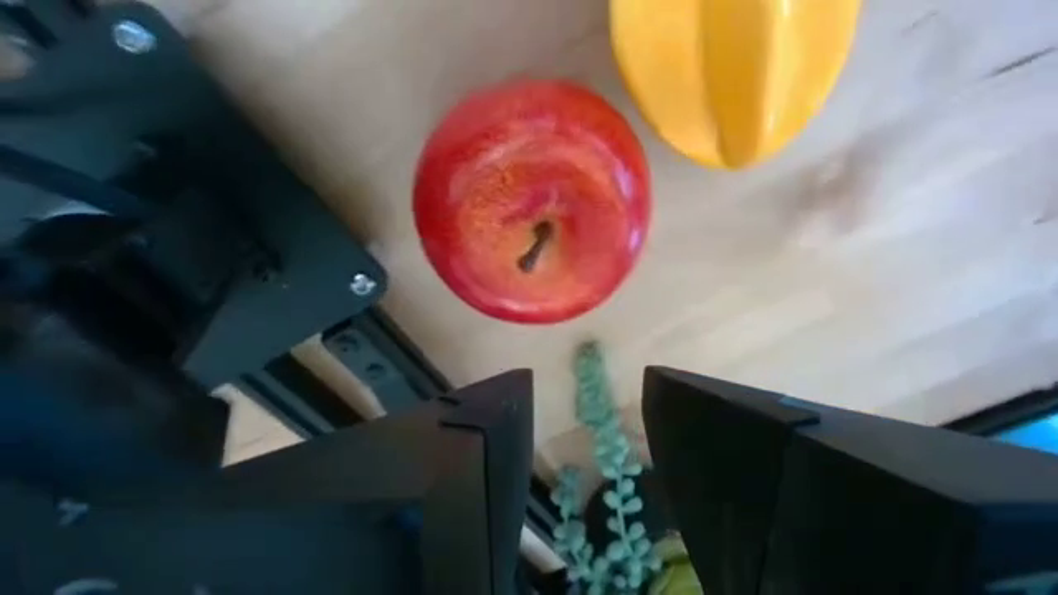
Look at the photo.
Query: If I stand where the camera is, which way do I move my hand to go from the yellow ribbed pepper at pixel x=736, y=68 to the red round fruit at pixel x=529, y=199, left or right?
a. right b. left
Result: b. left
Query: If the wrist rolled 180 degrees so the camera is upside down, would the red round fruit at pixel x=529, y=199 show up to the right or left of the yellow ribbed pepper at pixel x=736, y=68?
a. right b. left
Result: a. right
